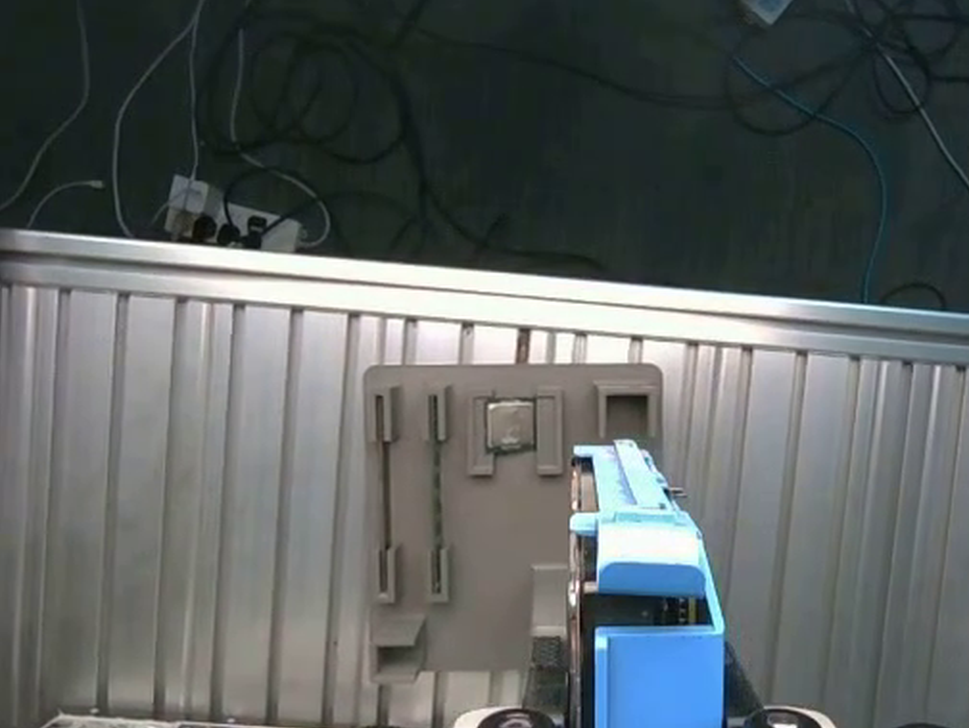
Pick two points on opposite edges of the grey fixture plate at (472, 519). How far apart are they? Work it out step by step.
Actual size ≈ 21.5 cm
Edges: (514, 365), (514, 669)
Apparent size = 669 - 365 = 304 px
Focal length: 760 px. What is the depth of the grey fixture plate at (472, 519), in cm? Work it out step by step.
Distance from the camera = focal length · actual size / apparent size = 760 · 21.5 / 304 = 53.8 cm
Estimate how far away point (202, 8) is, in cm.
129.4
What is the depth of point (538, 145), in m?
1.314
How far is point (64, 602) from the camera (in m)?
0.526
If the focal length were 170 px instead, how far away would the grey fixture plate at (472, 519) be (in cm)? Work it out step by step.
Distance from the camera = focal length · actual size / apparent size = 170 · 21.5 / 304 = 12.0 cm
